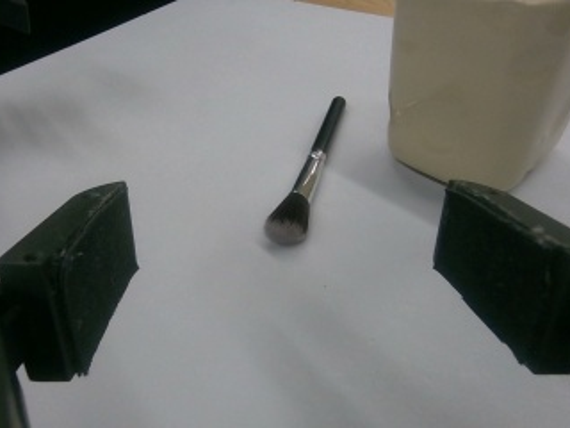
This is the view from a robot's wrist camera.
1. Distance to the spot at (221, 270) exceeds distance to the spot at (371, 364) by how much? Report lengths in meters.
About 0.048 m further away.
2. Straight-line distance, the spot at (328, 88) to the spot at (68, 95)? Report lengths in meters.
0.290 m
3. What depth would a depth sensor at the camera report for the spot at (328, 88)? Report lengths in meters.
Approximately 0.344 m.
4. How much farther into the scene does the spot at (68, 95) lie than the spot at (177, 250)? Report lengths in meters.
Estimated 0.184 m.
